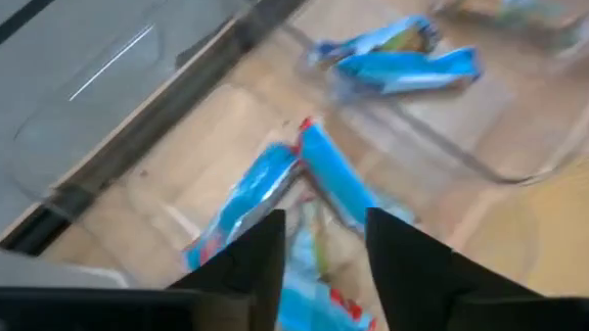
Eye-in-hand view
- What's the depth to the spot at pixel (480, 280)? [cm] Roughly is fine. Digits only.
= 6
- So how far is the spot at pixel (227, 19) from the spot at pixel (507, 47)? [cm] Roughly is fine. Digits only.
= 27
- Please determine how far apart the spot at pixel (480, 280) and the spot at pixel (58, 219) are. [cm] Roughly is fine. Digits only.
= 30
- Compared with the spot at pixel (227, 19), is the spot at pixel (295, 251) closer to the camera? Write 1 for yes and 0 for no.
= 1
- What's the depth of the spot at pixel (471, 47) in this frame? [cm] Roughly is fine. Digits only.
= 32
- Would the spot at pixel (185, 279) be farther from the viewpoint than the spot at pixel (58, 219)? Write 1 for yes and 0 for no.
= 0
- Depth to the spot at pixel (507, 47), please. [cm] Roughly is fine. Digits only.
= 32
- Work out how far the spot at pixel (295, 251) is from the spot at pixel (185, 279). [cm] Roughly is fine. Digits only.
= 18
